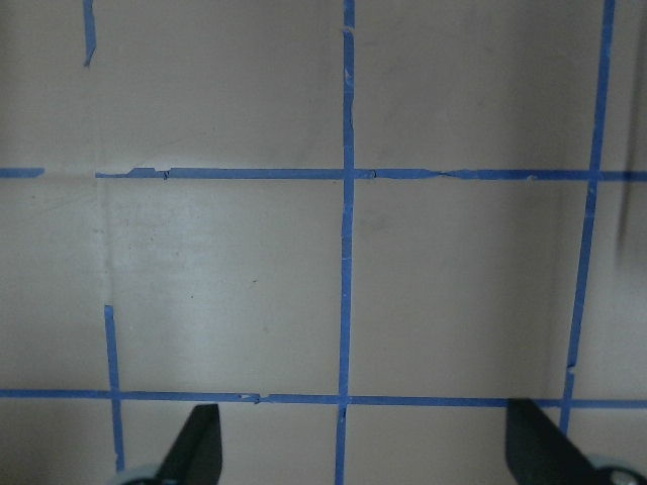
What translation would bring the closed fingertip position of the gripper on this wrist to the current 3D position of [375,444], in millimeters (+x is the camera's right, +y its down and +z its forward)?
(43, 163, 355)

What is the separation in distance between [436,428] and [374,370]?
9.6 cm

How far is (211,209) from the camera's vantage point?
47.1 cm

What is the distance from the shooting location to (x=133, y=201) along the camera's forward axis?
470 mm

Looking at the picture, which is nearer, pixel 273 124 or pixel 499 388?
pixel 273 124

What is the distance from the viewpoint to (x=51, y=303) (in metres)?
0.49

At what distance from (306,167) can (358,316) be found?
0.532ft

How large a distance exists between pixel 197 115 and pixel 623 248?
0.44 m

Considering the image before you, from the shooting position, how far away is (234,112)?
453mm

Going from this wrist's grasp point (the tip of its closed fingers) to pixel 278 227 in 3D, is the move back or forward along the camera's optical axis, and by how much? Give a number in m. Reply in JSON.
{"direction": "forward", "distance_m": 0.313}

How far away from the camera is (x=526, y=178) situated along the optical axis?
1.508 ft

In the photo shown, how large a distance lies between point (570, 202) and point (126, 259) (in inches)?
17.67

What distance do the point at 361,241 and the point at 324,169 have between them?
0.08 meters

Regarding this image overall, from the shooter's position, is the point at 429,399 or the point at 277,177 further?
the point at 429,399

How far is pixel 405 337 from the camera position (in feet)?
1.61

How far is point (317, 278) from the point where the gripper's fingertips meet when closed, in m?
0.32

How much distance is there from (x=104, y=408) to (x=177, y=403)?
81 mm

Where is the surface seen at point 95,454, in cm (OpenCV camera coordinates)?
(-25.7, 23.6, 52.3)

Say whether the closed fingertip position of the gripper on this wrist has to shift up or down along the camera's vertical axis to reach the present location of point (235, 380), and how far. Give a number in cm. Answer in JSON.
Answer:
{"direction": "down", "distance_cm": 9.0}

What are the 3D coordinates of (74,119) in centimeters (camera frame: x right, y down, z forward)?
(-24.4, -12.0, 45.7)

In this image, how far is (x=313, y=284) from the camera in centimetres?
48.3

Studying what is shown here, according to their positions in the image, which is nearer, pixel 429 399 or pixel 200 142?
pixel 200 142

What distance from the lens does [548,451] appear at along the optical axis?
0.12 meters

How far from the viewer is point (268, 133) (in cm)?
45.6

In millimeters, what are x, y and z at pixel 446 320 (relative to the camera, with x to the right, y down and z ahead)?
(125, 81, 488)
